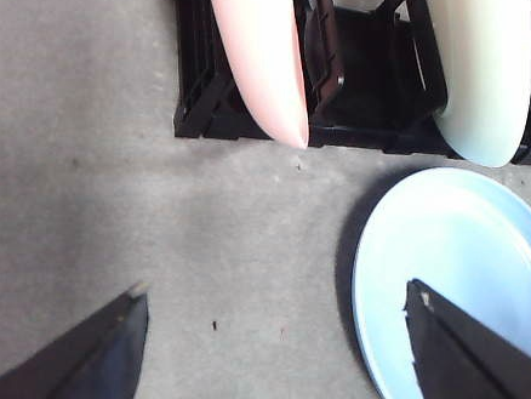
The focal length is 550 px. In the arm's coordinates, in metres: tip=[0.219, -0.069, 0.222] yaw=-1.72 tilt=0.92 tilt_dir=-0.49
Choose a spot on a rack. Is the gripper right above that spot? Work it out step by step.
Rack: pixel (366, 81)
Where the gripper would land: (124, 394)
Gap right in the image ≈ 0.149 m
Gap up in the image ≈ 0.225 m
Image right, in the arm's axes = (cos(yaw), sin(yaw)) = (cos(-1.72), sin(-1.72)) = (-0.149, -0.989)
Image up, in the arm's axes = (-sin(yaw), cos(yaw)) = (0.989, -0.149)
Move = gap right × image right + gap up × image up = 0.149 × (-0.149, -0.989) + 0.225 × (0.989, -0.149) = (0.200, -0.181) m
New position = tip + move = (0.219, -0.069) + (0.200, -0.181) = (0.419, -0.250) m
Distance to move = √(0.200² + (-0.181)²) = 0.270 m
Lined up (within 0.02 m)? 0.270 ≥ 0.02, so no
